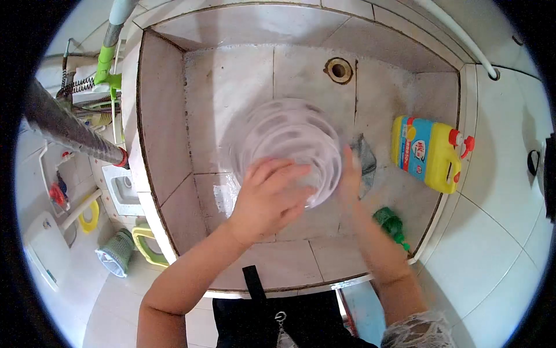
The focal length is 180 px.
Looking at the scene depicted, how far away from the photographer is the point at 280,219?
231 millimetres

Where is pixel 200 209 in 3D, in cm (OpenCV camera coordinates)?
(-23.0, 8.1, 43.0)

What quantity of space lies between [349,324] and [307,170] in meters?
1.05

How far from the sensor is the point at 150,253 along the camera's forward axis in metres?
0.97

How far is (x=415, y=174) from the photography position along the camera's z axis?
35.4 centimetres

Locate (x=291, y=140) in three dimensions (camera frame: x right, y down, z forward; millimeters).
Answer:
(7, -58, 270)

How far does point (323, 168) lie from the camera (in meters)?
0.27

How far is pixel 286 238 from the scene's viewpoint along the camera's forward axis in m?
0.51

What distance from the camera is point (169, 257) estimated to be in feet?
0.89

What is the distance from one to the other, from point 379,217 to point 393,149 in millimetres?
212

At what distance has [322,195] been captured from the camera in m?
0.30

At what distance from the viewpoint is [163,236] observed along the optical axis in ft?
0.83

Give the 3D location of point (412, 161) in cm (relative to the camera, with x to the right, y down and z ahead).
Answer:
(30.8, -4.2, 35.8)

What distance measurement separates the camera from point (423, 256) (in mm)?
392
